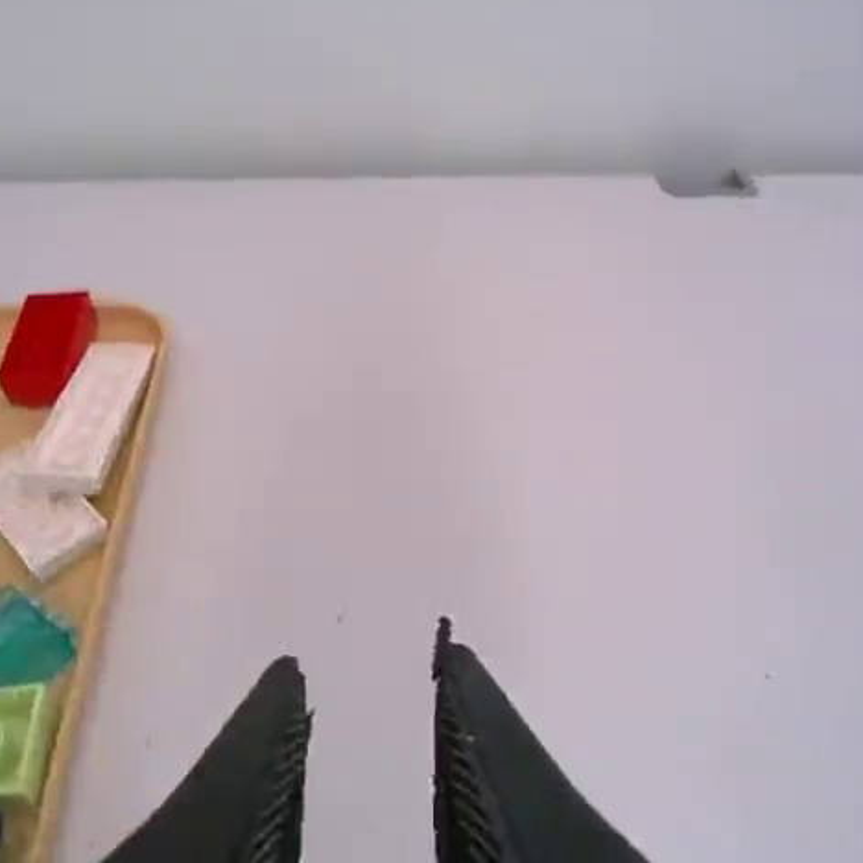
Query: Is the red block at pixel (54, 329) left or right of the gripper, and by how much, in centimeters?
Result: Left: 15.5 cm
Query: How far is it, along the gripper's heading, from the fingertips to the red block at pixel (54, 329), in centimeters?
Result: About 26.9 cm
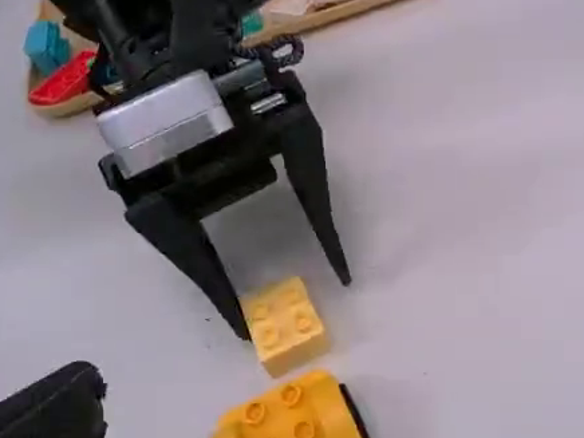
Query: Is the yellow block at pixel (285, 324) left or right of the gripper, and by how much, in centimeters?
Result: Left: 3.2 cm
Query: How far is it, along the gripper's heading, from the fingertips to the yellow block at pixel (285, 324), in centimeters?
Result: About 12.4 cm
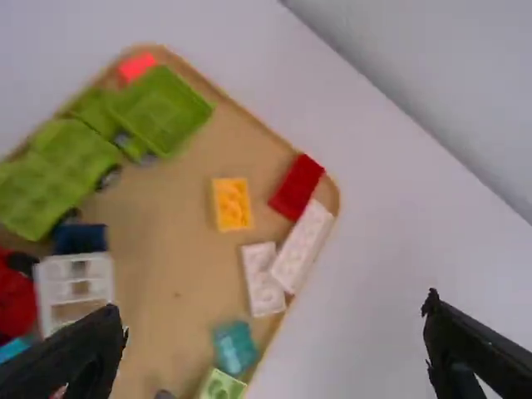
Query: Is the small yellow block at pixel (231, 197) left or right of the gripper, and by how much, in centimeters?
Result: Left: 4.0 cm
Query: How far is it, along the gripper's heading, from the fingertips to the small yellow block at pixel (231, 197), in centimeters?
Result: About 20.6 cm
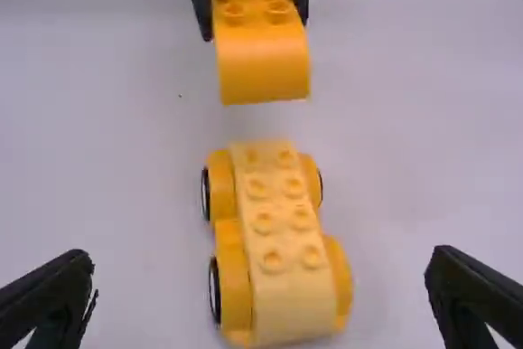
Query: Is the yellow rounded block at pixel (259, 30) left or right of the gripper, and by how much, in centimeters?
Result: Left: 0.1 cm
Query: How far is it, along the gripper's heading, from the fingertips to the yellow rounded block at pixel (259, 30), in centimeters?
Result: About 6.3 cm
